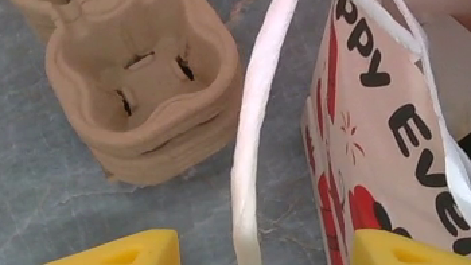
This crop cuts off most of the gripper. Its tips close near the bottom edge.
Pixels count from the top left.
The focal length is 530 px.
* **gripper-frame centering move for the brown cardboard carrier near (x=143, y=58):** 8.2 cm left / 8.4 cm down
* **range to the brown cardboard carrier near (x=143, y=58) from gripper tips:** 27.9 cm
